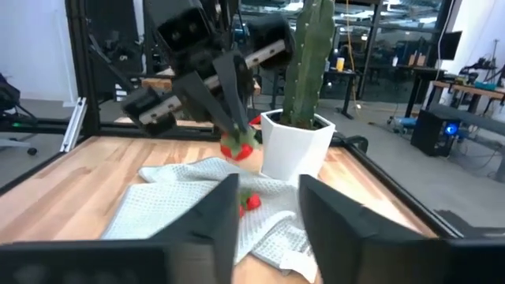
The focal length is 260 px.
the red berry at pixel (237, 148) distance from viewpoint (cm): 23.8
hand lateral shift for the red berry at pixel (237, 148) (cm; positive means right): -2.3
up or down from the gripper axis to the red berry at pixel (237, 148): down
